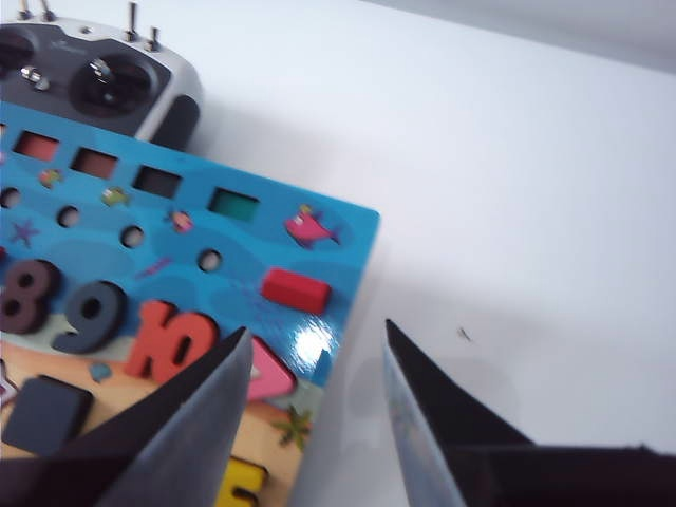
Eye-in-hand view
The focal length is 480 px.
hey which is further back, the surface at (520, 280) or the surface at (101, 447) -> The surface at (520, 280)
The surface at (584, 348) vs the surface at (646, 77), which is nearer the lens? -> The surface at (584, 348)
Please report the distance between the lens and the surface at (255, 333). (Unit: cm) -> Approx. 23.8 cm
Of the surface at (619, 116) and the surface at (507, 368), which lies nearer to the camera? -> The surface at (507, 368)
How long would a straight line from the surface at (101, 447) to the surface at (520, 280) be, in cm? -> Approx. 26.9 cm
Distance of the surface at (507, 368) relative to the surface at (619, 116), in cm? -> Approx. 22.0 cm
